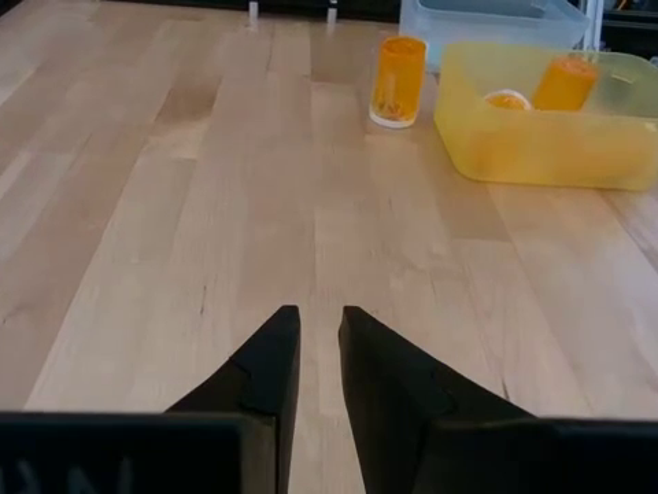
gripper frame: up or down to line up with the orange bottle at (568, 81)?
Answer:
up
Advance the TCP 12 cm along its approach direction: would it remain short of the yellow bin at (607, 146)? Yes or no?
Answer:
yes
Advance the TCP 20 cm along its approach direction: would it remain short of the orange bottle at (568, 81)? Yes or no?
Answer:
yes
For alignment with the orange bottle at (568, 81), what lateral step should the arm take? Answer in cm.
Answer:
right by 24.3
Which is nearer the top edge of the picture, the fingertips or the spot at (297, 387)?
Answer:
the fingertips
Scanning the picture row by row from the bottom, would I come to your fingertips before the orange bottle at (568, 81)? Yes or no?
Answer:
yes
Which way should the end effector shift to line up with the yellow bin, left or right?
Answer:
right
